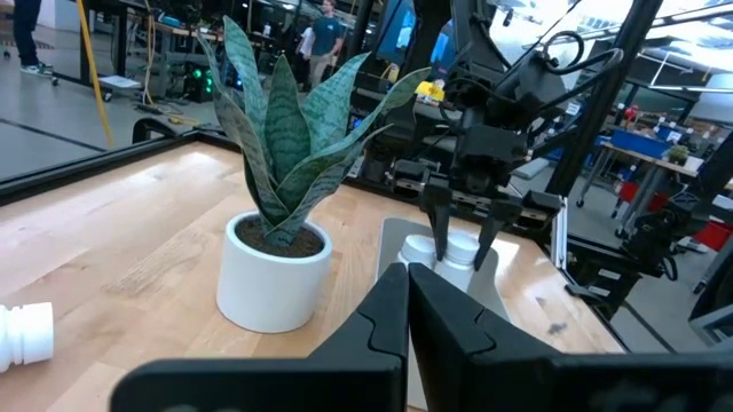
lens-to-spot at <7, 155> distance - 2.01 m
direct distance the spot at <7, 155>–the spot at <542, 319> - 2.73 m
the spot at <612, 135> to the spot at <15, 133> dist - 5.45 m
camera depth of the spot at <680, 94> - 4.16 m
